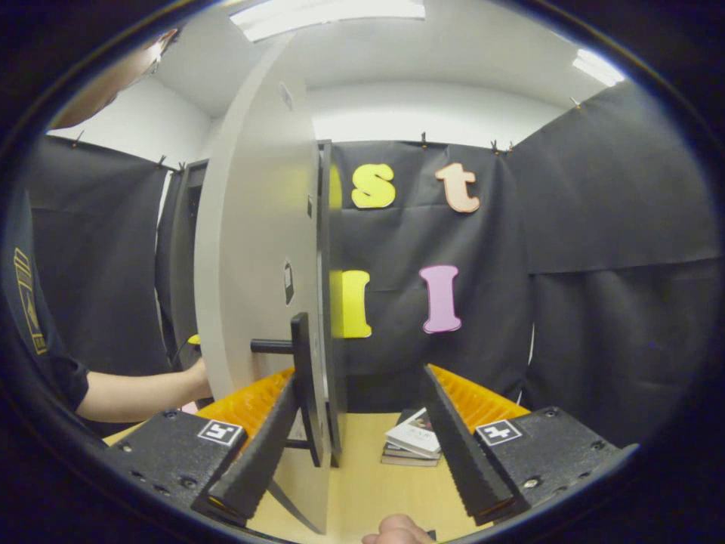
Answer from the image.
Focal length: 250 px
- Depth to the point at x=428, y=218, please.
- 36.8 inches.
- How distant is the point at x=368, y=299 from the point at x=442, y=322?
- 12.2 inches.
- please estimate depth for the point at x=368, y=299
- 36.5 inches.
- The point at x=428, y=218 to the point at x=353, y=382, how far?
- 32.0 inches.
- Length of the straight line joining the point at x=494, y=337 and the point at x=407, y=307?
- 15.9 inches.
